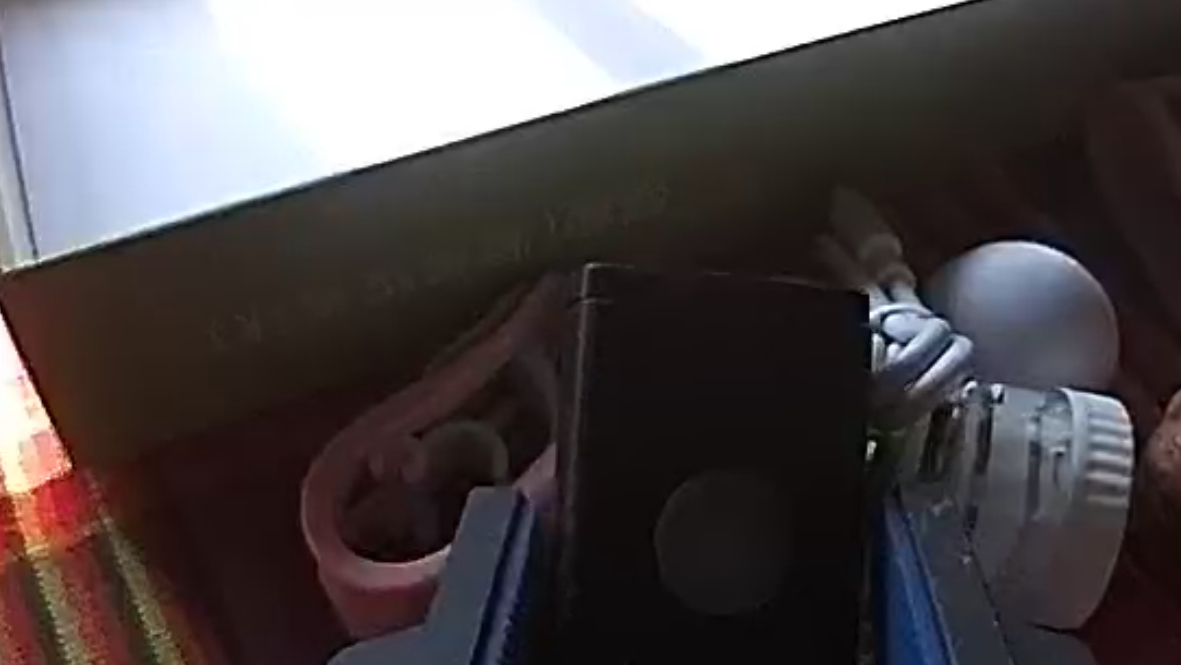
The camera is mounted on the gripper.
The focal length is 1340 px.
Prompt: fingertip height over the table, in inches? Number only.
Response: 0.8

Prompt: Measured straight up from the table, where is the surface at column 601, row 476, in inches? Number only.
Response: 1.6

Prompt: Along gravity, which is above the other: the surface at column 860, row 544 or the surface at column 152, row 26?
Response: surface at column 860, row 544

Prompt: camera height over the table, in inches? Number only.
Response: 5.4

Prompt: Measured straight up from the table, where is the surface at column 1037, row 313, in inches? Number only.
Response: 0.8

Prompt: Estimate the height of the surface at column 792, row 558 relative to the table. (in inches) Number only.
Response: 1.5

